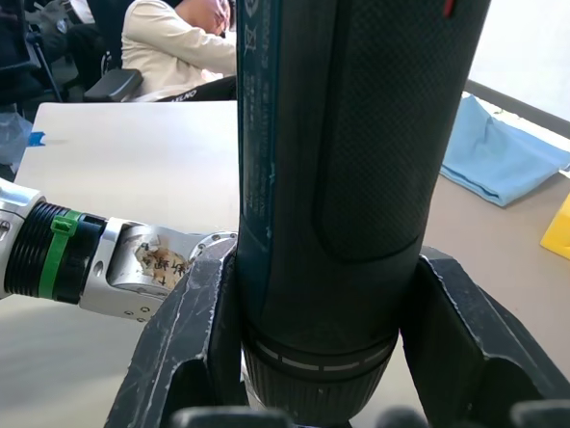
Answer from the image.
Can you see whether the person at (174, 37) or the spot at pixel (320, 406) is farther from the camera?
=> That's the person at (174, 37).
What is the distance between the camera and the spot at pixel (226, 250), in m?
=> That's 0.080 m.
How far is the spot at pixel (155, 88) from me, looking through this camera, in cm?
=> Roughly 103.2 cm from the viewpoint.
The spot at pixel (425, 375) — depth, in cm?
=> I'd estimate 7.4 cm.
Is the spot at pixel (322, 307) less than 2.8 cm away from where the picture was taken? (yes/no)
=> No
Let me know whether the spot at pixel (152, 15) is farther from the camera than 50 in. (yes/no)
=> No
